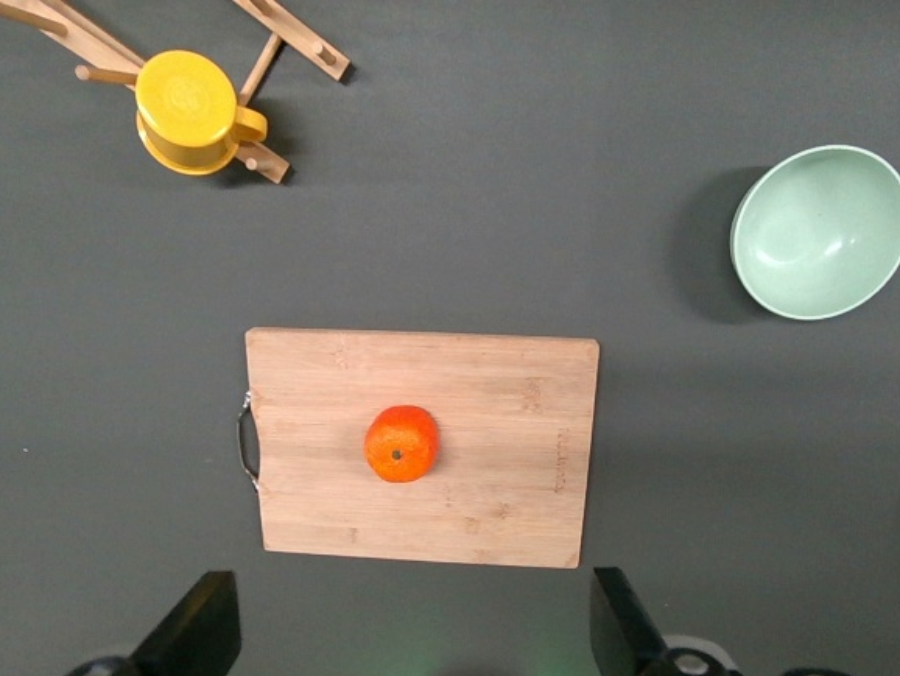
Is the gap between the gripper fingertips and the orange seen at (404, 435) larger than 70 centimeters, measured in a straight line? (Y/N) N
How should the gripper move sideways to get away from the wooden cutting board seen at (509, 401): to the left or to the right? left
